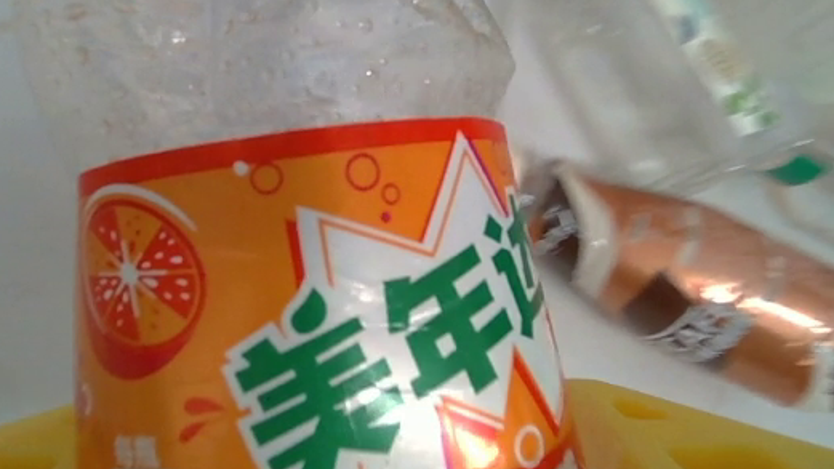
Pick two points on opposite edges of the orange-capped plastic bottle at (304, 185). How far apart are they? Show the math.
Physical span ≈ 4.3 cm
Opposite edges: (80, 211), (510, 163)
Apparent span = √((510 − 80)² + (211 − 163)²) = 433 px
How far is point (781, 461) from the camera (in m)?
0.066
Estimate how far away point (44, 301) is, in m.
0.182
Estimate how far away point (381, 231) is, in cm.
5.4
